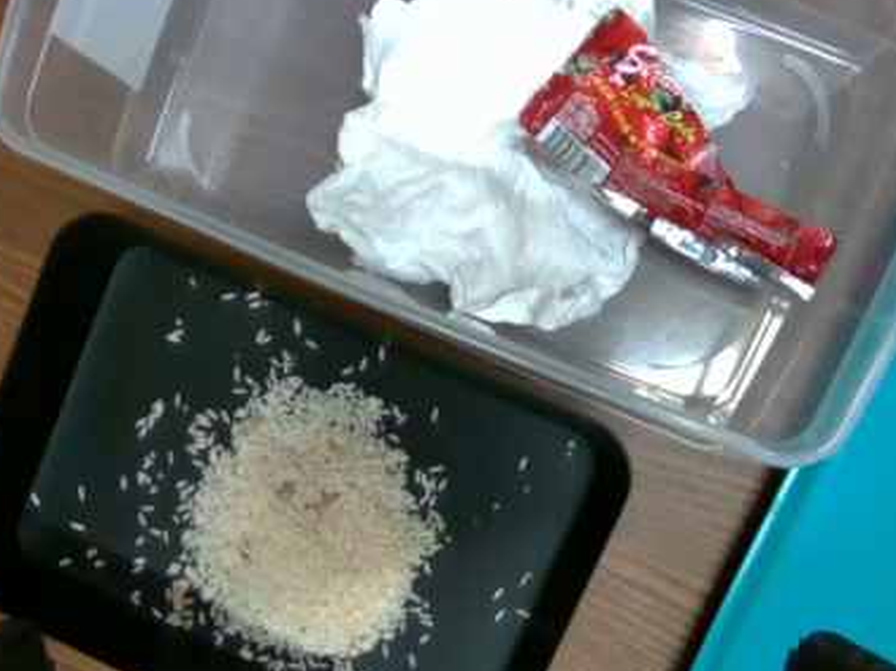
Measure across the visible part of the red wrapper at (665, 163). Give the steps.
Actual size: about 12.6 cm
Opposite edges: (567, 65), (790, 288)
Size in pixels = sqrt((790 - 567)^2 + (288 - 65)^2) = 315 px
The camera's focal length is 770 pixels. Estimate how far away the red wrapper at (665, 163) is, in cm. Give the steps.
Depth = focal length * actual size / size in pixels = 770 * 12.6 / 315 = 30.8 cm
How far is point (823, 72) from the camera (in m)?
0.33
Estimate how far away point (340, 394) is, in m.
0.36
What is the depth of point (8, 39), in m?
0.27
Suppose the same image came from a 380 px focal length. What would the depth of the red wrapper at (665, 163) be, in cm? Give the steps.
Depth = focal length * actual size / size in pixels = 380 * 12.6 / 315 = 15.2 cm
